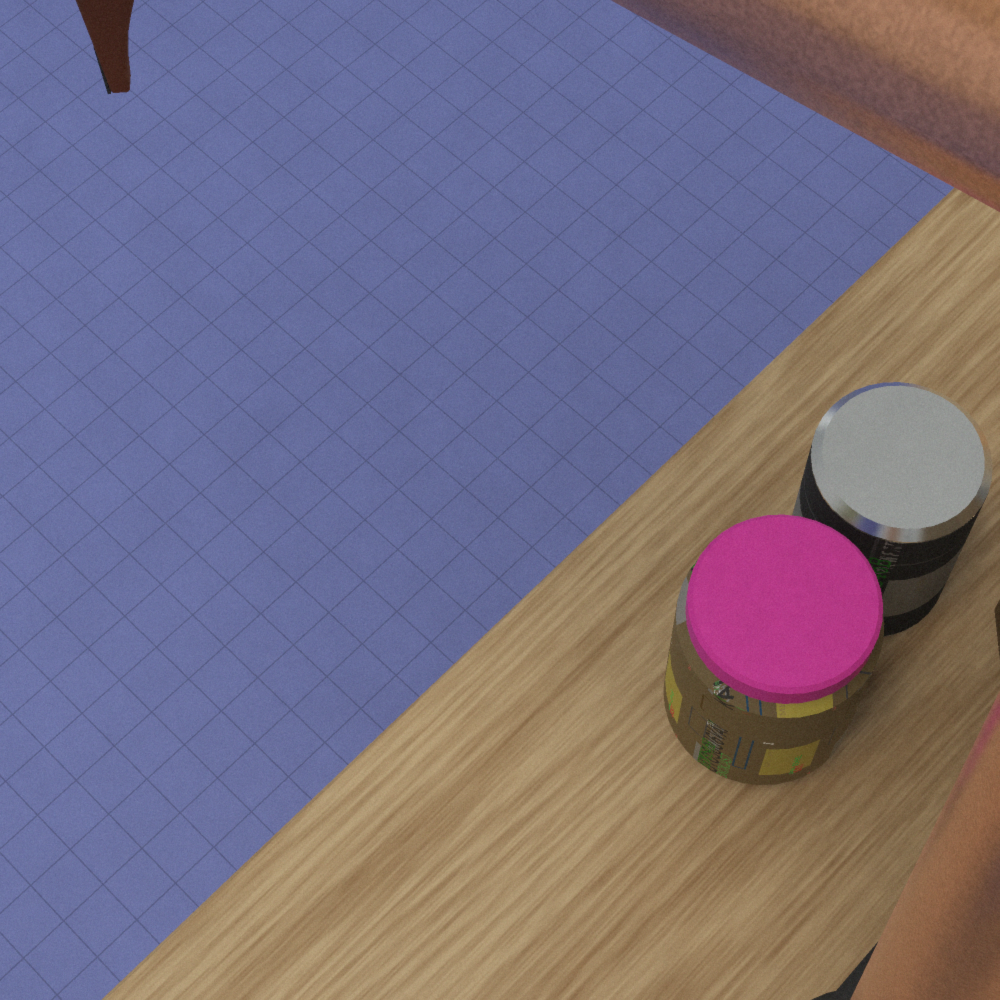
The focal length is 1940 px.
- farther item, the spot at pixel [688, 707] vs the spot at pixel [987, 192]: The spot at pixel [688, 707]
- the jar at [772, 648] distance from viewpoint: 75 cm
- the can at [899, 488] camera range: 78 cm
- Euclidean the jar at [772, 648]–the can at [899, 488]: 9 cm
- the spot at pixel [755, 764] compared to the spot at pixel [850, 122], nearer: The spot at pixel [850, 122]
